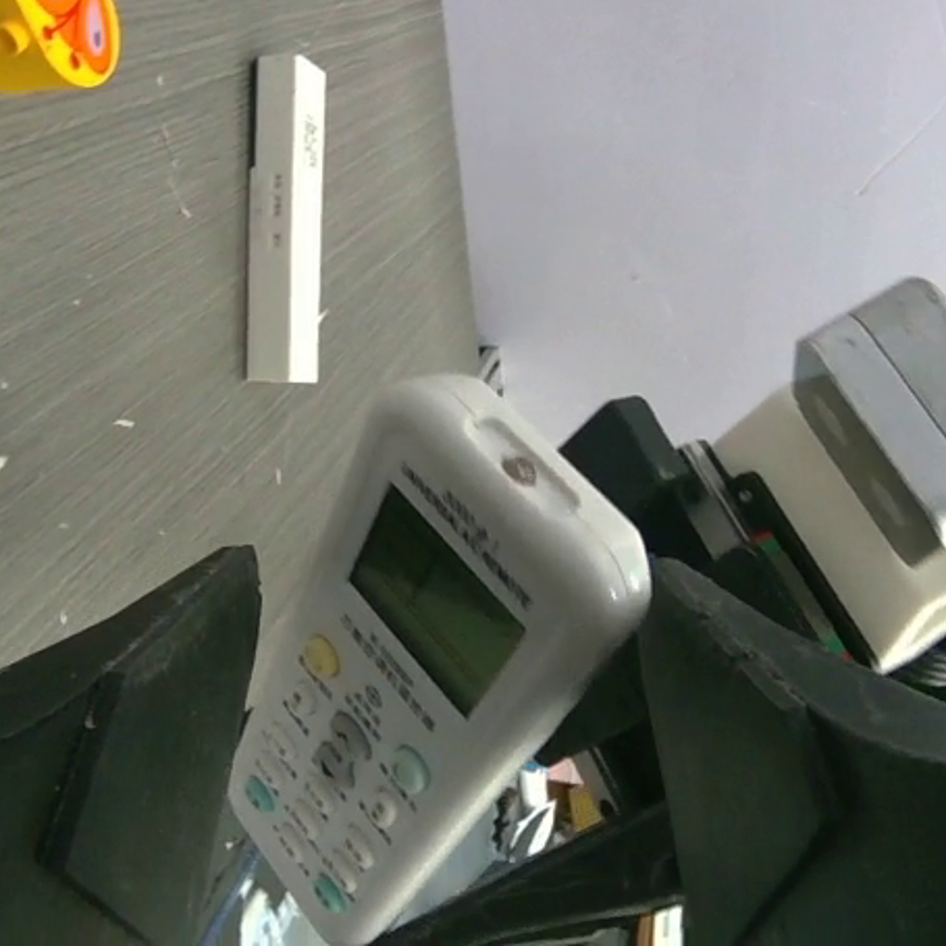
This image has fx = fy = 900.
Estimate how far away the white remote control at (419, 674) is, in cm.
13.9
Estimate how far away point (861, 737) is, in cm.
6.8
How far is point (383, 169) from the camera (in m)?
0.58
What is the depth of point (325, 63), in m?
0.49
